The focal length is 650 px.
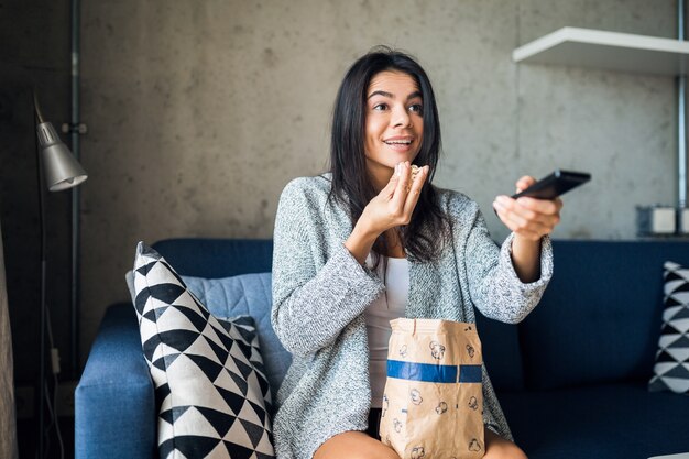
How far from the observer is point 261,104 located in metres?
2.27

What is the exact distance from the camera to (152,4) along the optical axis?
2.15 meters

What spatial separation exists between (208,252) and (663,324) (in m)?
1.49

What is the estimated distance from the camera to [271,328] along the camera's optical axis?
1.73 metres

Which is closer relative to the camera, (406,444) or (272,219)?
(406,444)

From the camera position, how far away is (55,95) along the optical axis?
205 cm

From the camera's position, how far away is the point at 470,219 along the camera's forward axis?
5.10ft

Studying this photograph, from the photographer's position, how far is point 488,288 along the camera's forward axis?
137cm

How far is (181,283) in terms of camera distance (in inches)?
55.2

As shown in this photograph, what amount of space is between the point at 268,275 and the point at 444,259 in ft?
1.90

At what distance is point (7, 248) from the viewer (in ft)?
6.64

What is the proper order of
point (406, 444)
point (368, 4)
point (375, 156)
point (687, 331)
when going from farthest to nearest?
1. point (368, 4)
2. point (687, 331)
3. point (375, 156)
4. point (406, 444)

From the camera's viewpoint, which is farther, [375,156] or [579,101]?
[579,101]

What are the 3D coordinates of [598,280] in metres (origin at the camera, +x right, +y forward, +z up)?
(0.85, 2.16, -0.17)

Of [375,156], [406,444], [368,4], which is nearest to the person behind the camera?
[406,444]

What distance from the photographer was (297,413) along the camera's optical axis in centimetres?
137

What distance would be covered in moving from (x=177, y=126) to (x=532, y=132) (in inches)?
55.9

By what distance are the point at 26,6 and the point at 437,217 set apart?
1472 mm

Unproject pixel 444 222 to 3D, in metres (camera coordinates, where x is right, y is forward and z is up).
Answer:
(0.24, 1.56, 0.02)

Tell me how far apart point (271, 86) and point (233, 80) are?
0.44 ft

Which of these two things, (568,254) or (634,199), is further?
(634,199)

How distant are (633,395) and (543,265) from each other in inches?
36.8

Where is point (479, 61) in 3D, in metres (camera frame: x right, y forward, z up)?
(0.53, 2.56, 0.67)
